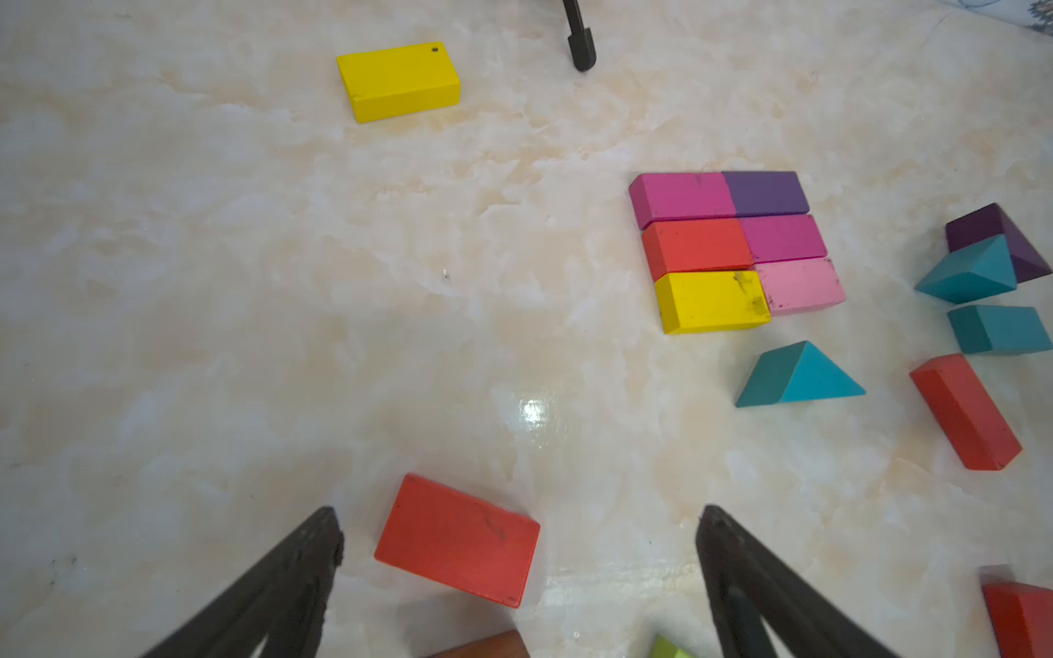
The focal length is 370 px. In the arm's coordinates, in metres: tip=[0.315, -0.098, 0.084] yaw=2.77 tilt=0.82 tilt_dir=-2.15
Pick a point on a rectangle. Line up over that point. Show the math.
Rectangle: at (451, 538)
Where the gripper would land: (489, 502)
Offset right in the image ≈ -0.015 m
Offset up in the image ≈ -0.012 m
Image right, in the arm's axes = (cos(yaw), sin(yaw)) = (cos(2.77), sin(2.77)) = (-0.932, 0.363)
Image up, in the arm's axes = (-sin(yaw), cos(yaw)) = (-0.363, -0.932)
Move = offset right · image right + offset up · image up = -0.015 · (-0.932, 0.363) + (-0.012) · (-0.363, -0.932) = (0.018, 0.006) m
Target = tip + move = (0.315, -0.098) + (0.018, 0.006) = (0.333, -0.092) m
Distance to move = √(0.018² + 0.006²) = 0.019 m
Lined up already (within 0.02 m)? 0.019 < 0.02, so yes
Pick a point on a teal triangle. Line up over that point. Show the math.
Teal triangle: at (820, 380)
Where the gripper would land: (489, 502)
Offset right in the image ≈ 0.164 m
Offset up in the image ≈ 0.050 m
Image right, in the arm's axes = (cos(yaw), sin(yaw)) = (cos(2.77), sin(2.77)) = (-0.932, 0.363)
Image up, in the arm's axes = (-sin(yaw), cos(yaw)) = (-0.363, -0.932)
Move = offset right · image right + offset up · image up = 0.164 · (-0.932, 0.363) + 0.050 · (-0.363, -0.932) = (-0.171, 0.013) m
Target = tip + move = (0.315, -0.098) + (-0.171, 0.013) = (0.144, -0.085) m
Distance to move = √((-0.171)² + 0.013²) = 0.171 m
Lined up already (within 0.02 m)? 0.171 ≥ 0.02, so no
